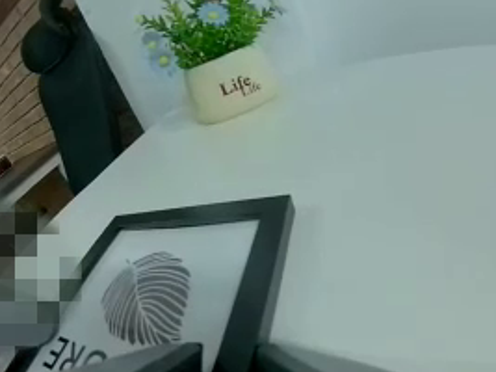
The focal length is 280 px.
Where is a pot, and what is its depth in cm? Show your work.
Pixel: (234, 86)
Endpoints: (191, 101), (272, 69)
Apparent span = √((272 - 191)² + (101 - 69)²) = 87 px
Actual span ≈ 11.3 cm
Depth = focal length × actual span / apparent span = 280 × 11.3 / 87 = 36.4 cm
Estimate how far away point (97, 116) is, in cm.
63.9
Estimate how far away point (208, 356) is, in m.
0.119
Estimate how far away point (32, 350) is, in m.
0.147
